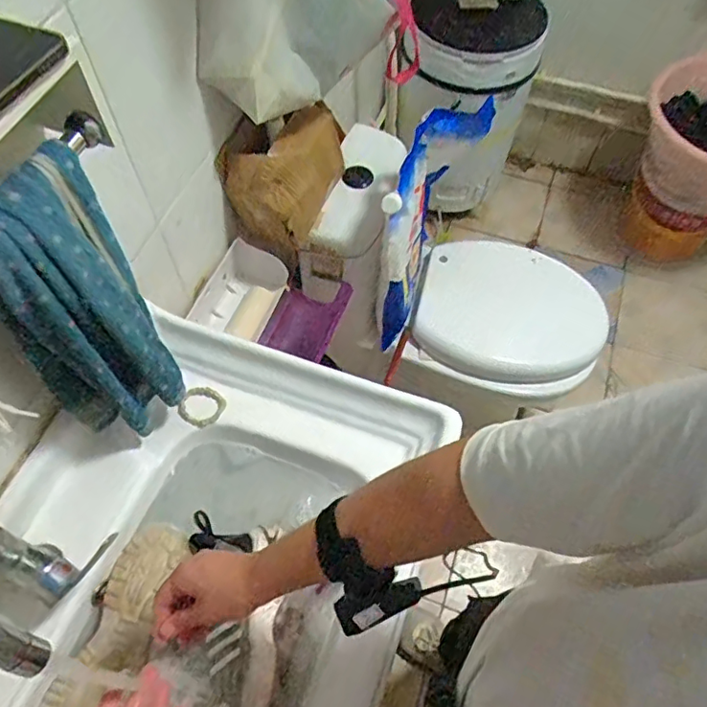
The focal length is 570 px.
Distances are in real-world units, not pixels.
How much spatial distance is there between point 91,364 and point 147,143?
1.053 feet

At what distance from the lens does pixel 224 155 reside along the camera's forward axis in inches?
34.09

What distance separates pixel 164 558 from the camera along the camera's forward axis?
27.49 inches

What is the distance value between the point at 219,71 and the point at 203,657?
0.71 m

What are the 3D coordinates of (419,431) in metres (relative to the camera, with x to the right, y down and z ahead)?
(0.084, 0.100, 0.736)

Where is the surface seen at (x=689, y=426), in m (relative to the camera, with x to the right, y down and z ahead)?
(0.159, 0.035, 0.271)

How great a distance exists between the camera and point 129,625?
653 millimetres

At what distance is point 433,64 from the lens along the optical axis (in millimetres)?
1272

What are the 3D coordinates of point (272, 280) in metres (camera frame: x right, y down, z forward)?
(-0.144, -0.130, 1.016)

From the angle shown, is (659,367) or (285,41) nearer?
(285,41)

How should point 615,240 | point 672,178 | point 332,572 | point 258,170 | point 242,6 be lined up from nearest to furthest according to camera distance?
point 332,572 < point 242,6 < point 258,170 < point 672,178 < point 615,240

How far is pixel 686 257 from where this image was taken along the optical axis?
180.5 centimetres

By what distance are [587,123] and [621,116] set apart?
0.468 ft

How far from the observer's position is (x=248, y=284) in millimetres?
1038

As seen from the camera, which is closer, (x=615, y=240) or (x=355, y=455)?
(x=355, y=455)

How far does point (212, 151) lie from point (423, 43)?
64.1 centimetres

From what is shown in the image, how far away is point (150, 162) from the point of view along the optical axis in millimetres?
746

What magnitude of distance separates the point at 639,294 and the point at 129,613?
5.995 feet

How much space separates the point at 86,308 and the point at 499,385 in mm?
910

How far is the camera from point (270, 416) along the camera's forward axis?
76.4cm

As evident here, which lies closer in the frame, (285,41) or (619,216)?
(285,41)

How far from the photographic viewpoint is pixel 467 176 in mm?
1726

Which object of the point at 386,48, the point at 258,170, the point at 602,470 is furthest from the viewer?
the point at 386,48
